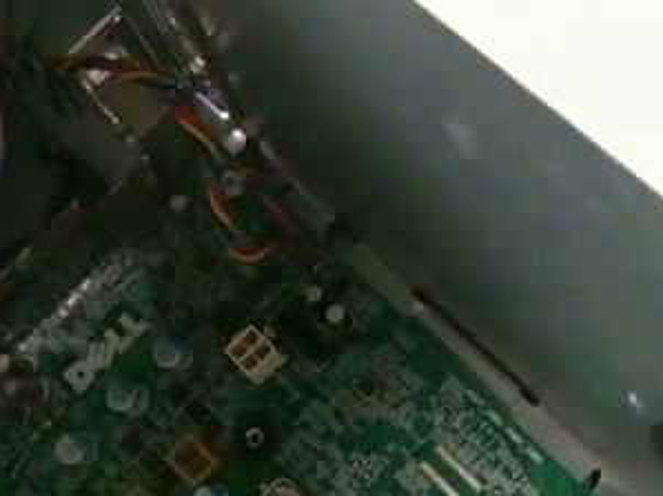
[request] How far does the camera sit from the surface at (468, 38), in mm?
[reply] 94 mm
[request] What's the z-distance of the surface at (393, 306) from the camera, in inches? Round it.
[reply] 9 in
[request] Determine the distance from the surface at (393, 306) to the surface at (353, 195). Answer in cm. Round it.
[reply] 4 cm
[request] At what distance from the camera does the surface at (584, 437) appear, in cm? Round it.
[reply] 22 cm
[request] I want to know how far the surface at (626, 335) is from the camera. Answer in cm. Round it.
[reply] 13 cm
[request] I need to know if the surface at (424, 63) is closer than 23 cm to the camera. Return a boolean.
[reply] true
